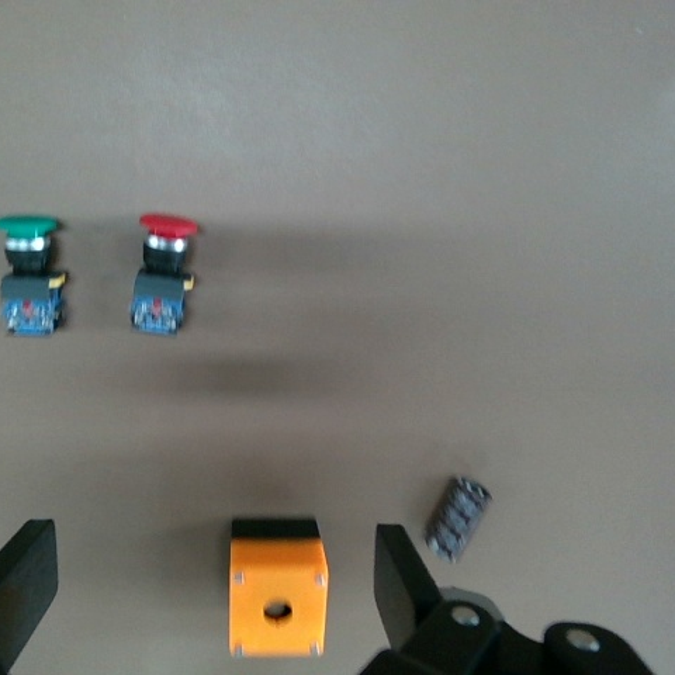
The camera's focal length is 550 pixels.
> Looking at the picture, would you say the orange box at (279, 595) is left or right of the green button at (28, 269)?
right
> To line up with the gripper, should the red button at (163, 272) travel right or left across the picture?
right
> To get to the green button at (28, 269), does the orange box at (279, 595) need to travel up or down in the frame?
up
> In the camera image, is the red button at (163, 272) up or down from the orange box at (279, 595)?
up
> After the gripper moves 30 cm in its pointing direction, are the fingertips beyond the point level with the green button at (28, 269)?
Yep
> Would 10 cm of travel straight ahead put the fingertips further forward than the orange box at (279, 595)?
Nope
